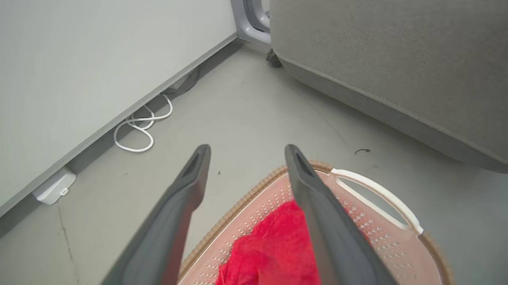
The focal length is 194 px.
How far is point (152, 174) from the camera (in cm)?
48.1
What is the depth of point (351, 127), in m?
0.46
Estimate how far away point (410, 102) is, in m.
0.31
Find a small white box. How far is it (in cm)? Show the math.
Pixel: (53, 186)
Edges: (49, 178), (62, 195)
Apparent span = √((62 - 49)² + (195 - 178)²) = 21 px
Real span ≈ 5.5 cm
Depth = focal length · real span / apparent span = 194 · 5.5 / 21 = 50.8 cm
